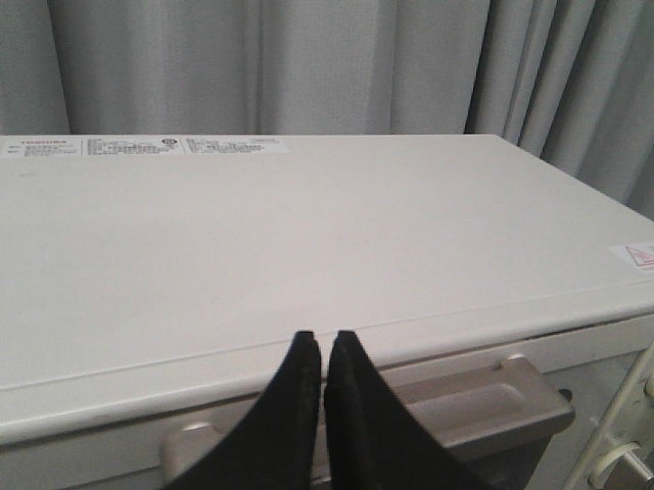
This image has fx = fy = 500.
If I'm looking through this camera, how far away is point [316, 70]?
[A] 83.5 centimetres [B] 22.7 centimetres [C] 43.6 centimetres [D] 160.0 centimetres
[C] 43.6 centimetres
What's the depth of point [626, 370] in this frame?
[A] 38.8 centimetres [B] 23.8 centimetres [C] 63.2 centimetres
[B] 23.8 centimetres
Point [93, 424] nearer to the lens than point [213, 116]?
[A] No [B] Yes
[B] Yes
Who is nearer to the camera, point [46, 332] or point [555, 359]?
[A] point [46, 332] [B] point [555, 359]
[A] point [46, 332]
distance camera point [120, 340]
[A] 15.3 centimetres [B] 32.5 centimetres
[A] 15.3 centimetres
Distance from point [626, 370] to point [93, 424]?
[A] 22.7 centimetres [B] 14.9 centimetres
[A] 22.7 centimetres
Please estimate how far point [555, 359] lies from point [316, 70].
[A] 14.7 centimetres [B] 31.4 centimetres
[B] 31.4 centimetres
